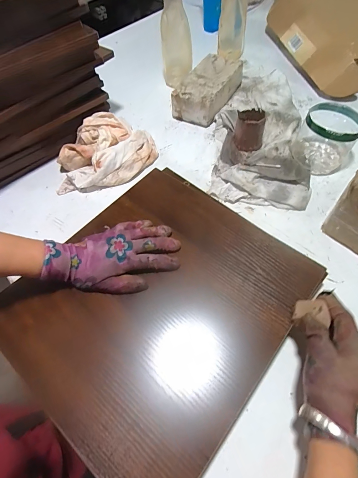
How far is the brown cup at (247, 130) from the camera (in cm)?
58.3
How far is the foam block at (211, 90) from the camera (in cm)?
68.2
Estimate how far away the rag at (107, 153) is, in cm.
57.8
